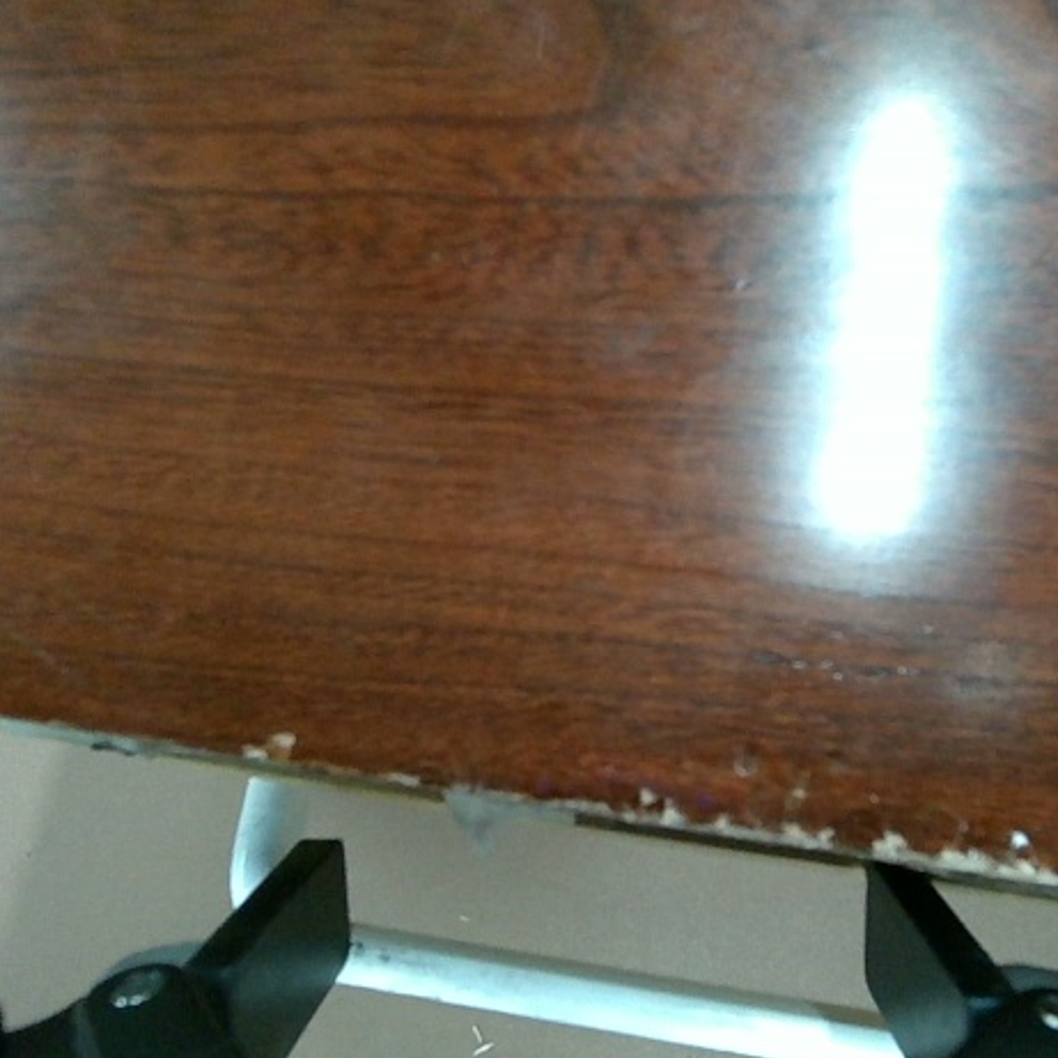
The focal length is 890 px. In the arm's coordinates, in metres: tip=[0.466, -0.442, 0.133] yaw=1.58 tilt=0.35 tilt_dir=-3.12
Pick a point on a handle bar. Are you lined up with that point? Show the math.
Handle bar: at (611, 992)
Spot straight below the gripper: (639, 850)
Offset right in the image ~ -0.001 m
Offset up in the image ~ -0.020 m
Image right, in the arm's axes = (cos(yaw), sin(yaw)) = (cos(1.58), sin(1.58)) = (-0.009, 1.000)
Image up, in the arm's axes = (-sin(yaw), cos(yaw)) = (-1.000, -0.009)
Move = offset right * image right + offset up * image up = -0.001 * (-0.009, 1.000) + (-0.020) * (-1.000, -0.009) = (0.020, -0.001) m
Goal = tip + move = (0.466, -0.442) + (0.020, -0.001) = (0.486, -0.443) m
Distance to move = sqrt(0.020**2 + (-0.001)**2) = 0.02002 m
Lined up (within 0.02 m)? 0.02002 >= 0.02, so no
